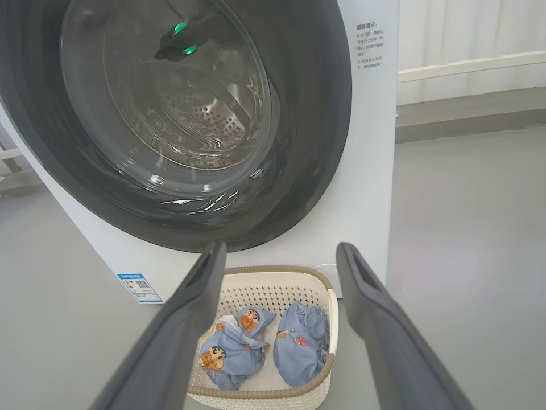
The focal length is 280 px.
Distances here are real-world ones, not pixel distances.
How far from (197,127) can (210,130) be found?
0.075 ft

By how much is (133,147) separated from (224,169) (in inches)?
6.27

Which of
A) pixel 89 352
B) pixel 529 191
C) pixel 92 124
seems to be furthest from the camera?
pixel 529 191

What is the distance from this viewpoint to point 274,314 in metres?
0.593

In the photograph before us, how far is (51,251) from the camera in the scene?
3.428 feet

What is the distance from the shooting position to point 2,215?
145.6 cm

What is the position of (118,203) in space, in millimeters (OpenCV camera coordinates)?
(-260, -3, 468)

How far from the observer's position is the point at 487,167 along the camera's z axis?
2.993 feet

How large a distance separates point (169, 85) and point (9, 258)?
117.0 centimetres

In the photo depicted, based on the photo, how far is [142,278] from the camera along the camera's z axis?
2.033 feet

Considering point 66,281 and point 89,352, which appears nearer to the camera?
point 89,352

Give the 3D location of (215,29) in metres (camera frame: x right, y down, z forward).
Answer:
(-0.069, -0.210, 0.351)

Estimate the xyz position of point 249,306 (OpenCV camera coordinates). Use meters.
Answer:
(-0.049, 0.208, 0.558)

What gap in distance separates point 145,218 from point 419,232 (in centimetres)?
66.2

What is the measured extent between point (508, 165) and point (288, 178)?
900 mm

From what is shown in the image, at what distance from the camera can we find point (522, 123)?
1.058 m

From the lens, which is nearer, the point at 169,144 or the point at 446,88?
the point at 169,144

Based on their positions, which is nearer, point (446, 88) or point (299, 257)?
point (299, 257)

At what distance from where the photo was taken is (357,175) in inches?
16.39

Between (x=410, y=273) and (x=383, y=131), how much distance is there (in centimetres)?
39.8

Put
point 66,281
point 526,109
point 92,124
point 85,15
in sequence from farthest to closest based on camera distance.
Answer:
point 526,109, point 66,281, point 92,124, point 85,15

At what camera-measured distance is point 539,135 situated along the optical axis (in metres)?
1.004

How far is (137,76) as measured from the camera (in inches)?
16.43
